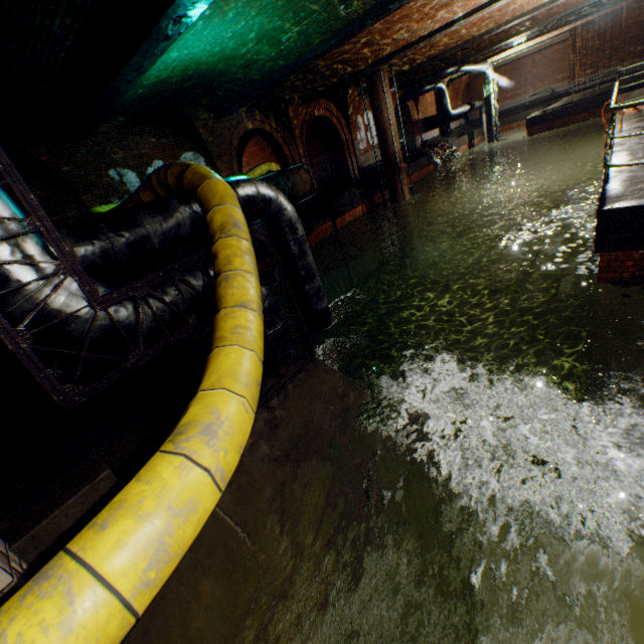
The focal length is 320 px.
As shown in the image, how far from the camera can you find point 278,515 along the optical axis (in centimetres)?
210

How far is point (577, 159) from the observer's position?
23312 mm

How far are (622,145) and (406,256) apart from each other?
10377mm

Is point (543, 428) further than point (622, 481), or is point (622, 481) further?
point (543, 428)

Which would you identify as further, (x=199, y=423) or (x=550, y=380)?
(x=550, y=380)

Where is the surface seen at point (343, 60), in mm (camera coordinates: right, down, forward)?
(775, -9357, 11539)

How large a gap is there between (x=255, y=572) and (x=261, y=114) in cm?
1659

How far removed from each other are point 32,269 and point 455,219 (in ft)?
84.4

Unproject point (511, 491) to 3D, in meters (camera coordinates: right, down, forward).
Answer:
(3.88, 3.47, 6.58)

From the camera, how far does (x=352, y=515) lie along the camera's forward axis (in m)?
2.02

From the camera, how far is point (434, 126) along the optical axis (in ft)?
92.8

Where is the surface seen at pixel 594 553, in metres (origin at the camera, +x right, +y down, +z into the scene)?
(1.53, 1.31, 1.82)

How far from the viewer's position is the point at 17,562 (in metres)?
1.55

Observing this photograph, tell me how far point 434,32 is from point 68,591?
14.9 m

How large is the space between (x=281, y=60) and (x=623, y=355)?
10440 mm

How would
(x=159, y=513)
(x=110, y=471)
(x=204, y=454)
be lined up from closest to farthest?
1. (x=159, y=513)
2. (x=204, y=454)
3. (x=110, y=471)

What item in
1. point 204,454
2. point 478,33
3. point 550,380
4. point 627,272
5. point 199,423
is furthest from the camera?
point 478,33

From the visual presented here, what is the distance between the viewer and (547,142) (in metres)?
23.8

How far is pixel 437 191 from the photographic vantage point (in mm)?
24141

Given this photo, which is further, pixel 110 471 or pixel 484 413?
pixel 484 413

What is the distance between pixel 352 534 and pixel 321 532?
19 centimetres

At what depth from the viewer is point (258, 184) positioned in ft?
17.4

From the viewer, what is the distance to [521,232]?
19172 mm
